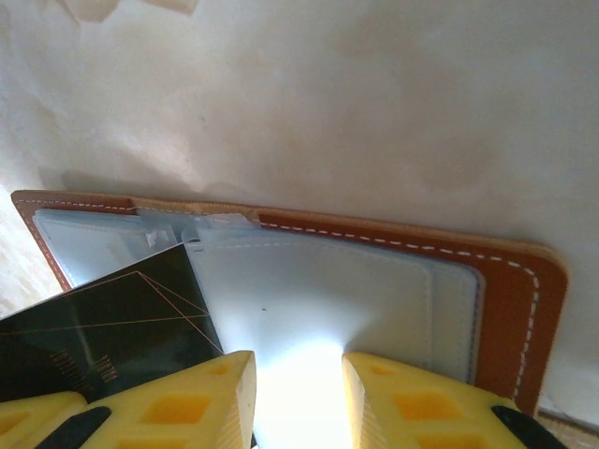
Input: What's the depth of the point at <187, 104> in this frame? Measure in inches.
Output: 3 inches.
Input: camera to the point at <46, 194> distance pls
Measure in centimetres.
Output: 12 centimetres.
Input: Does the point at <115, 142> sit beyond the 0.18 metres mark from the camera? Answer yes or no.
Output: No.
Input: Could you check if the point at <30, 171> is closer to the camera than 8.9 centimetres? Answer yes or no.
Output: No.
